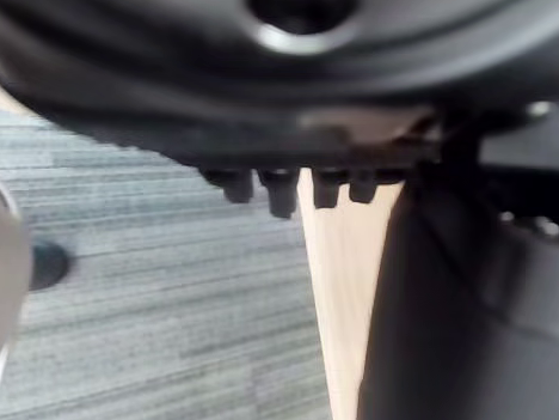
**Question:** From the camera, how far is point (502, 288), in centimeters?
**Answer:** Maybe 3.8 centimeters.

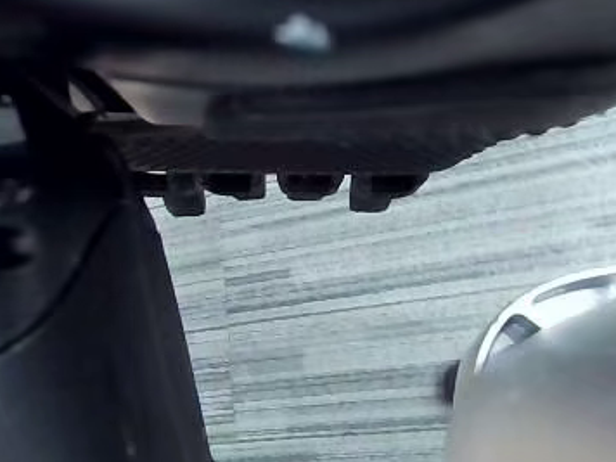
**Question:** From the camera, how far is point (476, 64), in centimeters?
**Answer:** Maybe 6.3 centimeters.

